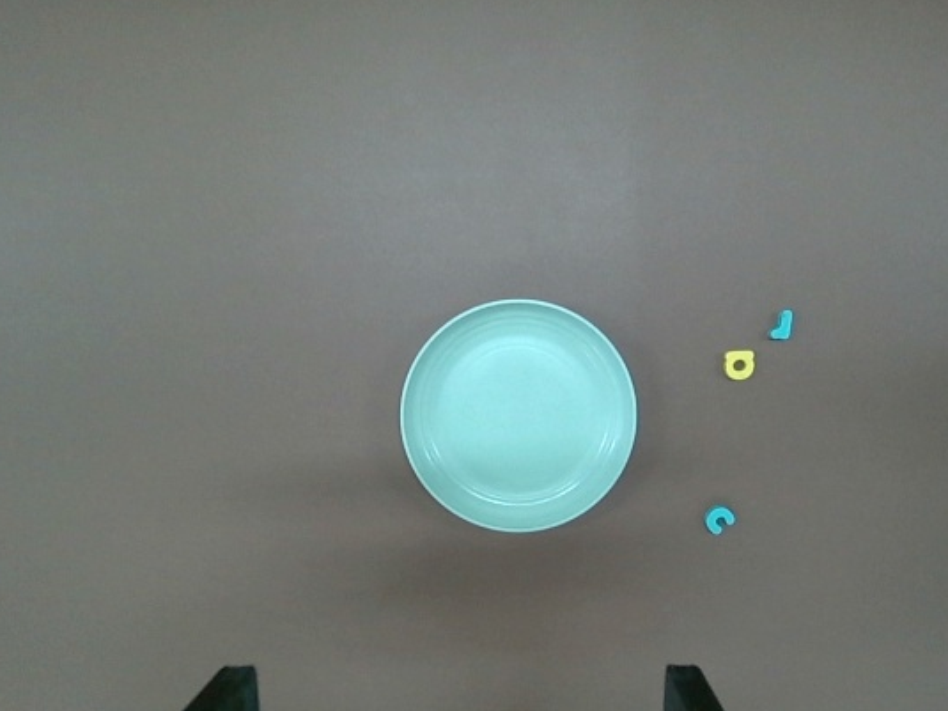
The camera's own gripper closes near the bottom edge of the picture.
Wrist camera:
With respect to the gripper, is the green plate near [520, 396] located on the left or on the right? right
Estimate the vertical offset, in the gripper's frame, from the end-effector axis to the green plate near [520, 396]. 4.6 cm up
